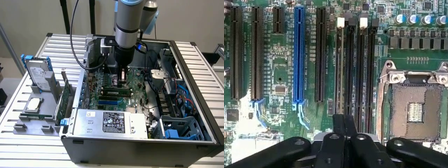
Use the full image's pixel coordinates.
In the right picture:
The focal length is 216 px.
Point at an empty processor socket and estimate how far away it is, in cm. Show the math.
Position in the image: (417, 110)
Edge pixels: (391, 110), (440, 113)
Size in pixels = sqrt((440 - 391)**2 + (113 - 110)**2) = 49 px
True size ~ 4.9 cm
Distance = focal length * true size / size in pixels = 216 * 4.9 / 49 = 21.6 cm
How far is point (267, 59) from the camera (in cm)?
21.4
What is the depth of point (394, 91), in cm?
21.3
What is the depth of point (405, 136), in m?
0.21
